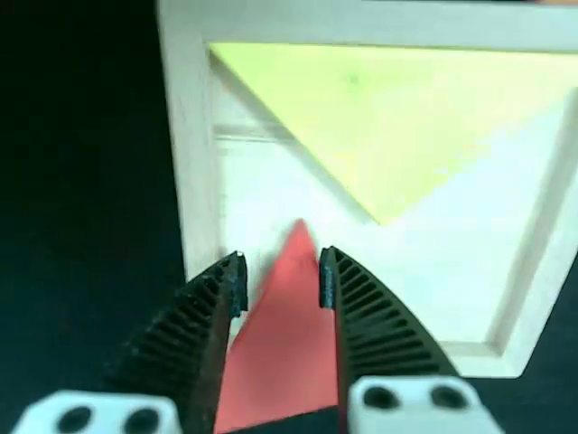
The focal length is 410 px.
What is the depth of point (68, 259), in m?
0.15
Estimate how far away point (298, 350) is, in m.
0.16
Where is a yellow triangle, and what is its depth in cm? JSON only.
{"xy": [394, 119], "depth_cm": 12.4}
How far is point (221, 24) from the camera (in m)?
0.11
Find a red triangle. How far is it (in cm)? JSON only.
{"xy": [280, 366], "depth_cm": 16.0}
